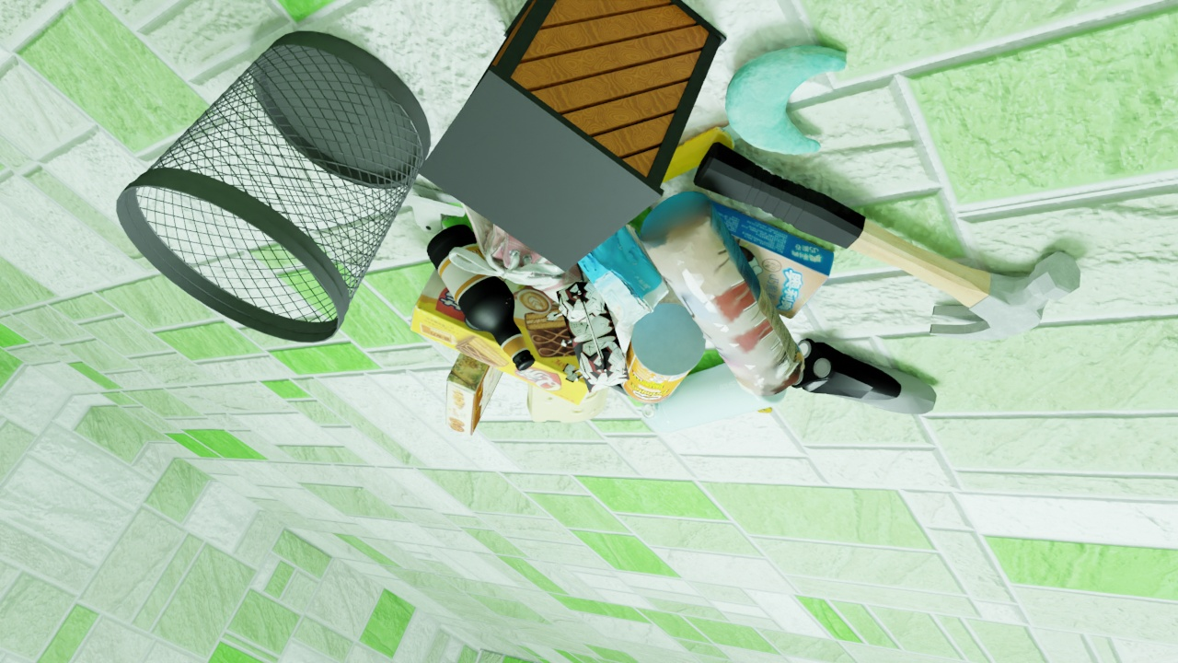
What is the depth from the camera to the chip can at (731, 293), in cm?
80.6
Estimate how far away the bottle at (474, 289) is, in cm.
95.7
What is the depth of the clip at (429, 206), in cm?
97.0
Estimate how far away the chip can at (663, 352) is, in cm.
94.5
